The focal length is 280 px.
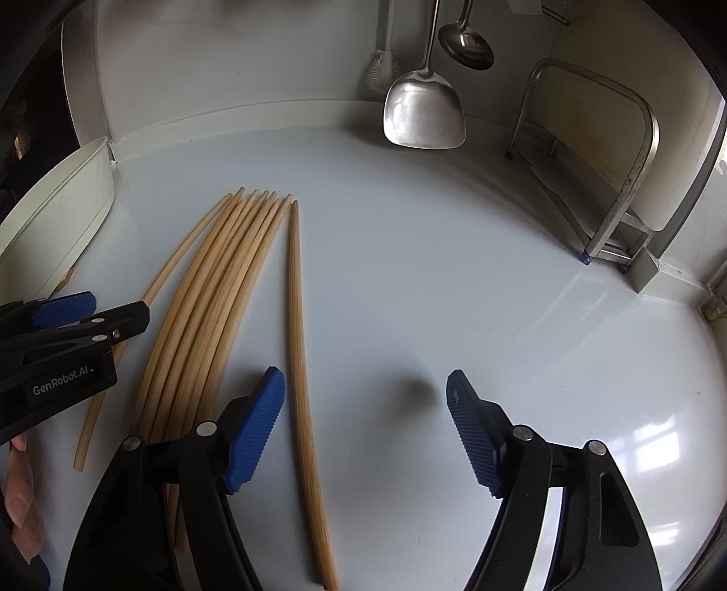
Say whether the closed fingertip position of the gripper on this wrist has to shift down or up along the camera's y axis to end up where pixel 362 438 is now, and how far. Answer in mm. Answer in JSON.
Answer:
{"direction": "down", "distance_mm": 20}

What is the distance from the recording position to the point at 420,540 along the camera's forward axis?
0.285 ft

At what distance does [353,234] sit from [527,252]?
0.139 m

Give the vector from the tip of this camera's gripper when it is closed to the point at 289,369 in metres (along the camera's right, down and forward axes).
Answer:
(-0.037, -0.008, 0.001)

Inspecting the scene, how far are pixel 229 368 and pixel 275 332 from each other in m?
0.030

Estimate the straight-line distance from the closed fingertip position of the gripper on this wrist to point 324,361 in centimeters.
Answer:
2.4

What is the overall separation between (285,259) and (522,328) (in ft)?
0.509

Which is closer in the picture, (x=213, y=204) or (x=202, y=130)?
(x=213, y=204)

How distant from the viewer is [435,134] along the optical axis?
0.261 meters

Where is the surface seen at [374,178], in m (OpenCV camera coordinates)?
(0.009, -0.120, 0.237)

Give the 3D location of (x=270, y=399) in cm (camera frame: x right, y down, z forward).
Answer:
(-3.6, 3.4, 9.8)

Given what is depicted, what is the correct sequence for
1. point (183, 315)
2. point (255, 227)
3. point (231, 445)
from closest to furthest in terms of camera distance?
point (231, 445) < point (183, 315) < point (255, 227)

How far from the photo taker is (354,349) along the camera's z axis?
0.455 feet

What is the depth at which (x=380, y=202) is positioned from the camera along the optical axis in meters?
0.214

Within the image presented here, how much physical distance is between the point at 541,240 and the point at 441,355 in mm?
163

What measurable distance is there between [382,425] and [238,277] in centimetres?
11.6

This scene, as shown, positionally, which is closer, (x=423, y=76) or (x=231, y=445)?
(x=231, y=445)

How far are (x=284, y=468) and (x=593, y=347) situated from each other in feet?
0.671

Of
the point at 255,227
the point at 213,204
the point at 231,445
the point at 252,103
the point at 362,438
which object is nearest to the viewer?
the point at 231,445

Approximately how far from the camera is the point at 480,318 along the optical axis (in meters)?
0.155

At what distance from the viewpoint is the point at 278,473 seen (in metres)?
0.101

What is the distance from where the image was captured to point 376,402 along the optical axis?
12.4 centimetres

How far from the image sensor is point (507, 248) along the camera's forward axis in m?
0.195

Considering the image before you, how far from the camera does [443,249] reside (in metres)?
0.187

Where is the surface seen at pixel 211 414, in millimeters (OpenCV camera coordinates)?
(-71, 48, 110)

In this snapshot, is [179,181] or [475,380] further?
[179,181]

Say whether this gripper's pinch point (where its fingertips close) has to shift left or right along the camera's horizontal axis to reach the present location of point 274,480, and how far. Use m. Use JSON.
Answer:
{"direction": "left", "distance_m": 0.039}
